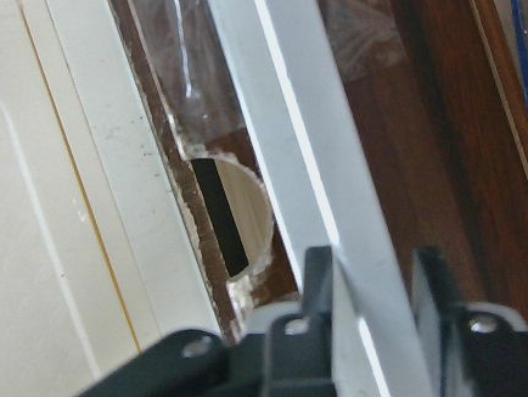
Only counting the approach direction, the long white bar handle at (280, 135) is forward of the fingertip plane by 18 mm.
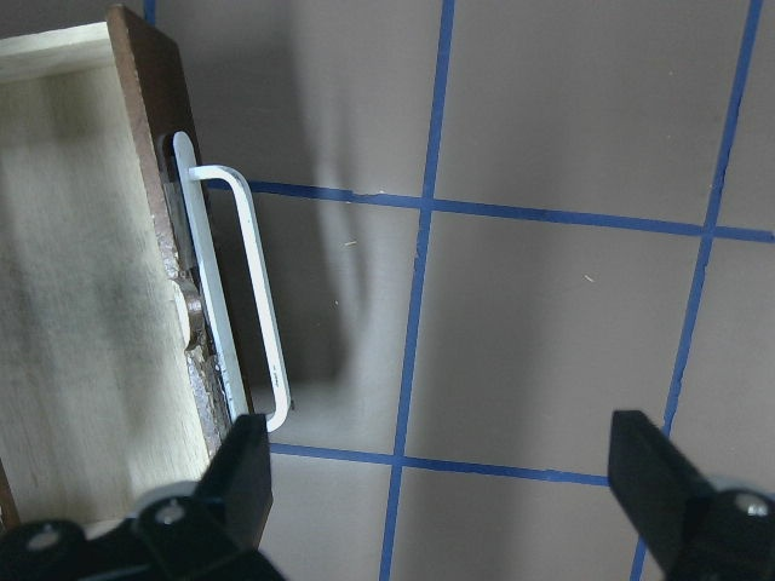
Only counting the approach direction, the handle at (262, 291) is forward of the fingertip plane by 179 mm.
